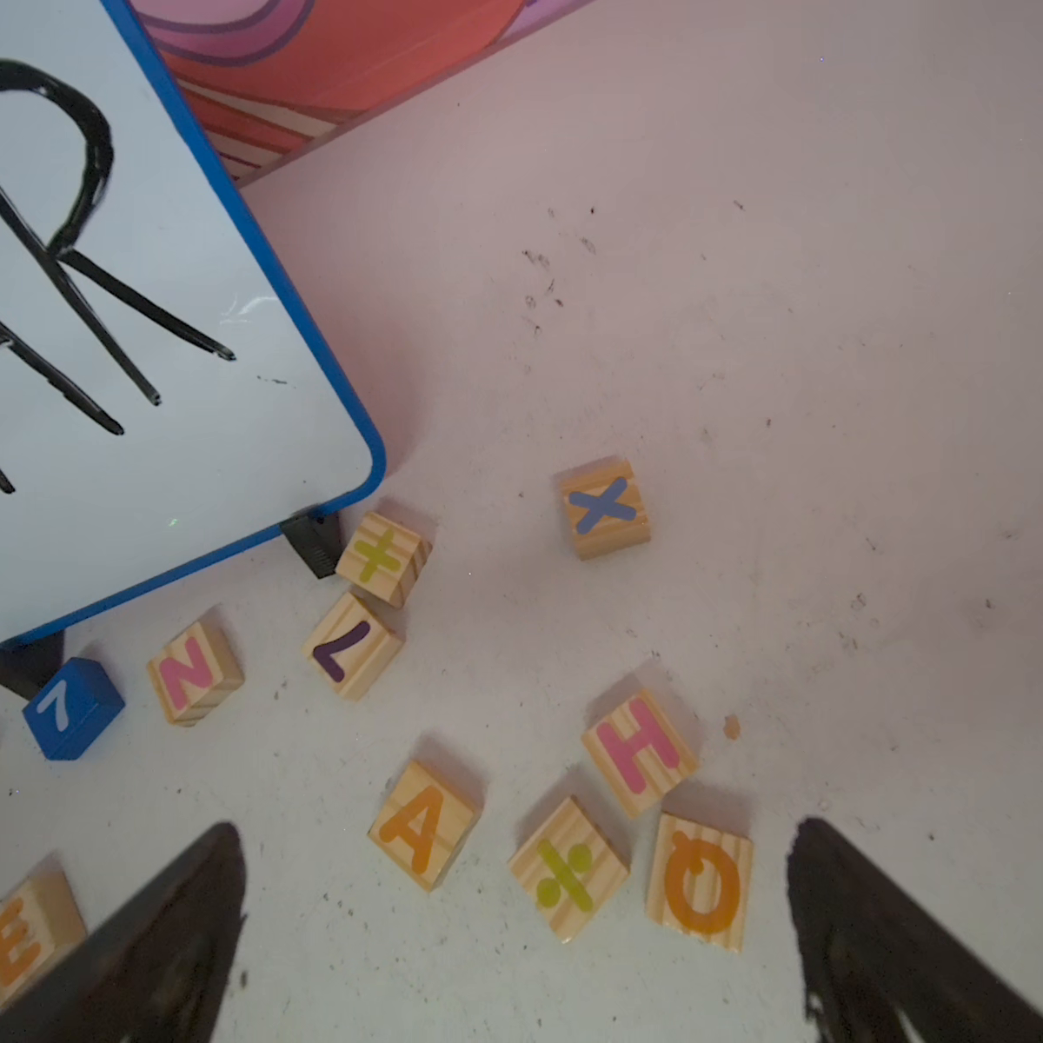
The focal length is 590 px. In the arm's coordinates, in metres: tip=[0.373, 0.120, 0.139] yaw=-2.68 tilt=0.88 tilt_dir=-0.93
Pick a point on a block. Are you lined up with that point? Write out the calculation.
Block: at (421, 835)
Where the gripper would land if lowered vertically: (607, 814)
Offset right in the image ≈ -0.066 m
Offset up in the image ≈ -0.007 m
Image right, in the arm's axes = (cos(yaw), sin(yaw)) = (cos(-2.68), sin(-2.68)) = (-0.895, -0.445)
Image up, in the arm's axes = (-sin(yaw), cos(yaw)) = (0.445, -0.895)
Move = offset right · image right + offset up · image up = -0.066 · (-0.895, -0.445) + (-0.007) · (0.445, -0.895) = (0.056, 0.036) m
Target = tip + move = (0.373, 0.120) + (0.056, 0.036) = (0.429, 0.156) m
Length of the move = √(0.056² + 0.036²) = 0.067 m
Lined up (within 0.02 m)? 0.067 ≥ 0.02, so no
